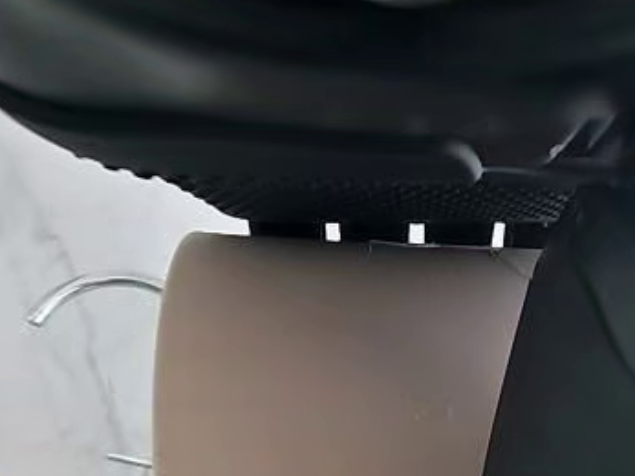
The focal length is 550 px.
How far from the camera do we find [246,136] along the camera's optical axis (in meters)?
0.066

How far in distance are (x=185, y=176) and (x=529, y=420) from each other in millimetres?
55

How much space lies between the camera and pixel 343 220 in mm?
108

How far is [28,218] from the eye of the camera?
0.911m

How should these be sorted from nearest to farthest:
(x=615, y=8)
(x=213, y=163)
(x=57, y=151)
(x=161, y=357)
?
(x=615, y=8), (x=213, y=163), (x=161, y=357), (x=57, y=151)

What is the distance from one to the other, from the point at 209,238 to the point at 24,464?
85.0 cm

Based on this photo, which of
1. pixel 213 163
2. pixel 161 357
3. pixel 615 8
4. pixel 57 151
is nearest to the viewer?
pixel 615 8

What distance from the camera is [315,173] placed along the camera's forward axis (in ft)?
0.231

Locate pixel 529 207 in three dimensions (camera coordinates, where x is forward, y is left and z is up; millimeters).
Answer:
(84, -33, 5)

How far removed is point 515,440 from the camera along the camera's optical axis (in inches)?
2.73

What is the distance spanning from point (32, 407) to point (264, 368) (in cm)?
85.4

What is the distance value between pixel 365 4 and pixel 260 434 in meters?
0.069

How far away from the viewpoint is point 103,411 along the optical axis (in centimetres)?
82.9

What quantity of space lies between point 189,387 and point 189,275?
0.020 m

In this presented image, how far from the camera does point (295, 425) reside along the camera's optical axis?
95mm

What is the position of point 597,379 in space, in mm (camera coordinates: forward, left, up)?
(57, -31, -16)

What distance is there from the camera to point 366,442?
0.308 ft

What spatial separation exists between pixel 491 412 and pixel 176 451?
2.12 inches

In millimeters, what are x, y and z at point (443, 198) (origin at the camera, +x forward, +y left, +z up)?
(91, -21, 7)

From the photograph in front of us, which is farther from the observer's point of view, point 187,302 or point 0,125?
point 0,125

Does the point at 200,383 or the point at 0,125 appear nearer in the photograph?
the point at 200,383

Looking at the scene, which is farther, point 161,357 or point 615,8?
point 161,357

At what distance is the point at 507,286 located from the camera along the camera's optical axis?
9.8 centimetres
